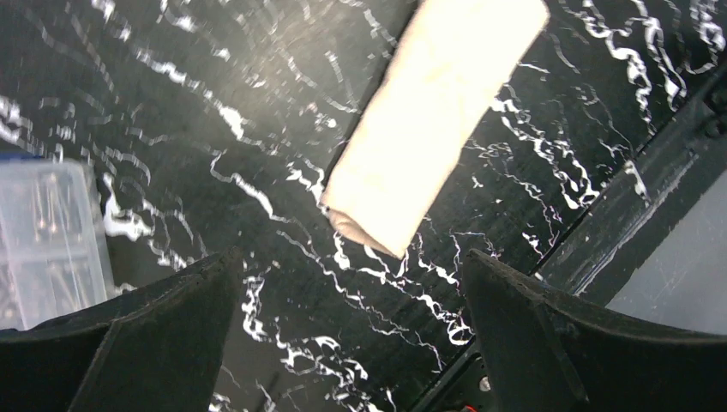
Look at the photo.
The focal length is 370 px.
- Which is closest to the camera between the spot at pixel (702,266) and the spot at pixel (364,173)?
- the spot at pixel (364,173)
- What's the camera depth reading for the spot at pixel (687,225), in centimetres? Roughly is fine.
- 48cm
- Estimate the real-world distance between the spot at pixel (634,152) and the spot at pixel (364,173). Measure in centimetres. Roughly is fine.
- 34cm
